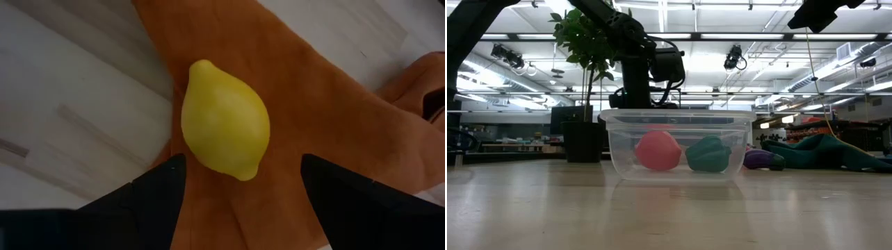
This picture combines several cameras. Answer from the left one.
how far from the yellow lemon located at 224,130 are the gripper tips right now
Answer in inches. 0.9 in.
